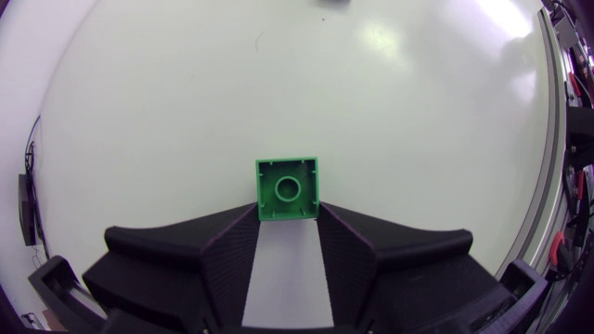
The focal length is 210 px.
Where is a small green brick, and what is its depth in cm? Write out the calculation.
Pixel: (289, 188)
Endpoints: (286, 158), (289, 219)
Span in the image = sqrt((289 - 286)^2 + (219 - 158)^2) = 61 px
True span ≈ 3.1 cm
Distance from the camera = focal length * true span / span in the image = 210 * 3.1 / 61 = 10.7 cm
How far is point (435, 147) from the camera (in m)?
0.127
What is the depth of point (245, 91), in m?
0.152
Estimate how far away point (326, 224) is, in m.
0.091
